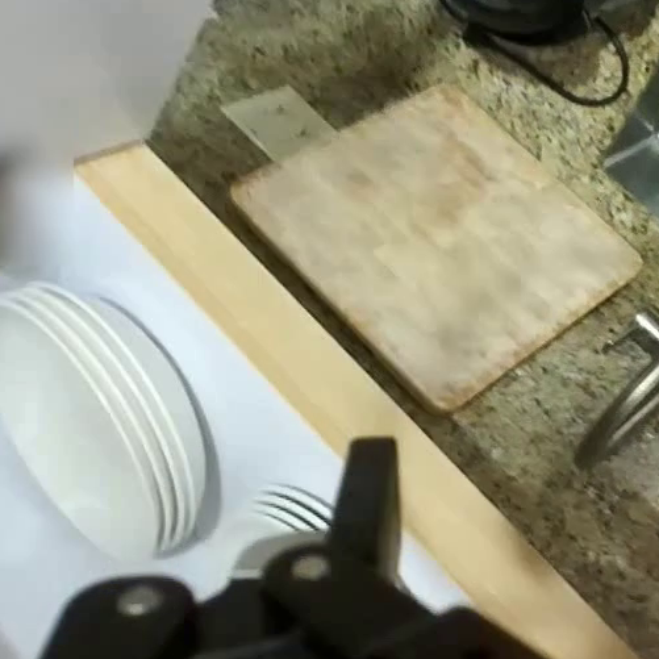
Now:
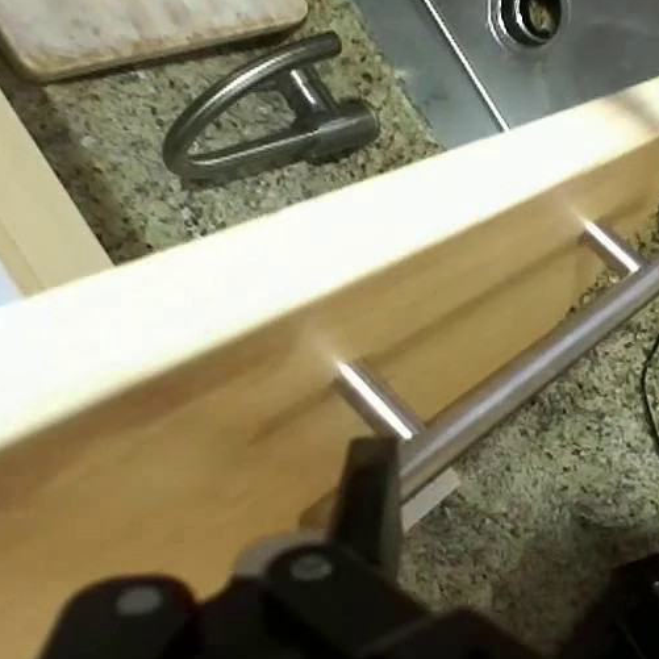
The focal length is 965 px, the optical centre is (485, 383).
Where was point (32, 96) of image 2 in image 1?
[445, 428]
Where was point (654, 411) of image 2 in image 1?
out of view
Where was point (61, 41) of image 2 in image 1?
[459, 374]
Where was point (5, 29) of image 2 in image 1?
[415, 379]
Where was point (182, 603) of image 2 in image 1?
on the gripper
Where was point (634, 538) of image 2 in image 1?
out of view
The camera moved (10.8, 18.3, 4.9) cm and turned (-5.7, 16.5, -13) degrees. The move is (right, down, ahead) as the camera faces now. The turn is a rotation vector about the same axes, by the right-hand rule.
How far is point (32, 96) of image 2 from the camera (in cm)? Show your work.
Same point in image 1: (445, 428)
Lens distortion: small
Corrected for the turn = (445, 428) rotated by (5.7, -16.5, 13) degrees = (159, 288)
Shift in y = 288 − 96 = 192 px
Pixels from centre = 288 − 383 = -95 px
Depth = (focal length × move down − pixels from centre × move ahead) ÷ shift = (965 × 18.3 − (-95) × 4.9) ÷ 192 = (17659.5 − (-465.5)) ÷ 192 = 18125 ÷ 192 = 94.4 cm
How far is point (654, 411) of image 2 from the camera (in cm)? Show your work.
Same point in image 1: out of view, so can't triangulate
Depth by eye ≈ 113.2 cm
